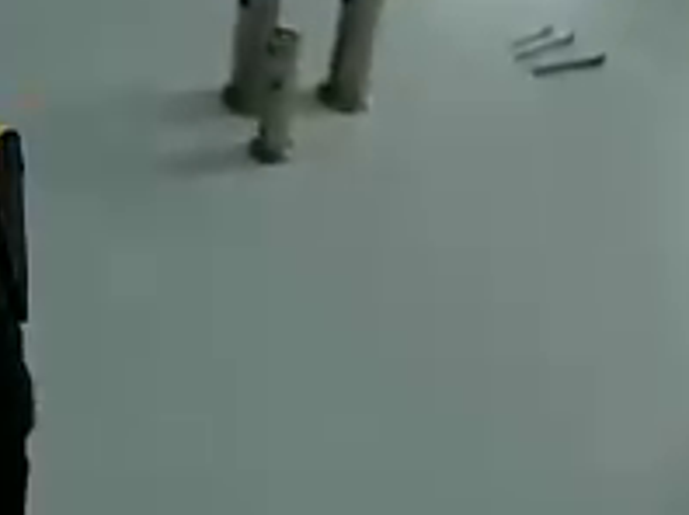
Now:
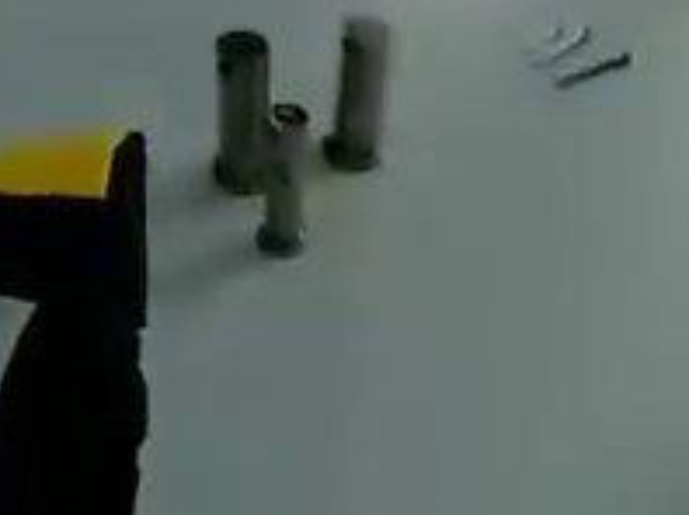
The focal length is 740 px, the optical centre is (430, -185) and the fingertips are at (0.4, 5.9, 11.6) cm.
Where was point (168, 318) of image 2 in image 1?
[159, 211]
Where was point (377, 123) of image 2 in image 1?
[364, 72]
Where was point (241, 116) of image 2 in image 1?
[251, 43]
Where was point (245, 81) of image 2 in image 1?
[257, 13]
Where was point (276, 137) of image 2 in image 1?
[273, 52]
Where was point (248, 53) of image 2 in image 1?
out of view
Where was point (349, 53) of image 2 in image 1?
[346, 6]
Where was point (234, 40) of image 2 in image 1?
out of view
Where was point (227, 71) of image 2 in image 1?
[245, 3]
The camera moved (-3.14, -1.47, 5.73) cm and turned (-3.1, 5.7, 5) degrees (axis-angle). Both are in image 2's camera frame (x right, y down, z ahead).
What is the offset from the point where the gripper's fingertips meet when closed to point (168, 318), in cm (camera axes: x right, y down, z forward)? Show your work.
In image 1: (159, 211)
Lens distortion: too large to triangulate
Depth ≈ 18.5 cm
Right of the camera ≈ -8.4 cm
Down from the camera ≈ 16.1 cm
From the fingertips = (right, down, depth) − fingertips = (-8.4, 16.1, 18.5) − (0.4, 5.9, 11.6) = (-8.8, 10.2, 6.9) cm
If I closed now, would that point be between the fingertips? no
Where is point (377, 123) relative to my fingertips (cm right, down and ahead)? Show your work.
In image 1: (364, 72)
Lens distortion: large, but it has little effect on this depth
With the camera's turn undone = (364, 72) rotated by (3.1, -5.7, -5) degrees = (312, 39)
Parallax in y = 39 − 123 = -84 px
Pixels from centre = 39 − (-185) = 224 px
Depth = (focal length × move down − pixels from centre × move ahead) / parallax = (740 × (-1.47) − 224 × 5.73) / (-84) = (-1087.8 − 1283.52) / (-84) = -2371.32 / (-84) = 28.2 cm
Right of the camera ≈ -2.2 cm
Down from the camera ≈ 12.5 cm
From the fingertips = (right, down, depth) − fingertips = (-2.2, 12.5, 28.2) − (0.4, 5.9, 11.6) = (-2.6, 6.6, 16.6) cm
If I closed now, would that point be between the fingertips? no
